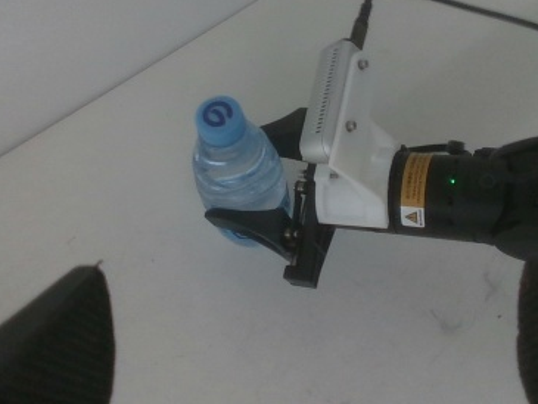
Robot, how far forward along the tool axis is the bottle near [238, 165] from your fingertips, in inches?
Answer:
The bottle near [238, 165]: 12.7 in.
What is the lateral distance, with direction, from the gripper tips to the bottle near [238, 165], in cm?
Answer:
That's 4.1 cm left.
